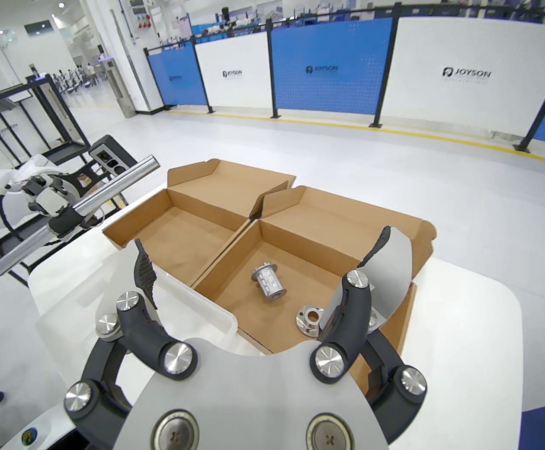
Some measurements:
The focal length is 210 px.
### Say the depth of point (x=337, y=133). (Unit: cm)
258.4 centimetres.

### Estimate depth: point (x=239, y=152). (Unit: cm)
241.9 centimetres.

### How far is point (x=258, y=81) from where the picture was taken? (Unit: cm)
296.4 centimetres.

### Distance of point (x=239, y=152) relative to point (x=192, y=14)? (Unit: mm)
3667 millimetres.

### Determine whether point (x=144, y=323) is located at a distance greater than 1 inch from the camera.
Yes.

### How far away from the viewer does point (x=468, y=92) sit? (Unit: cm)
205.9 centimetres.

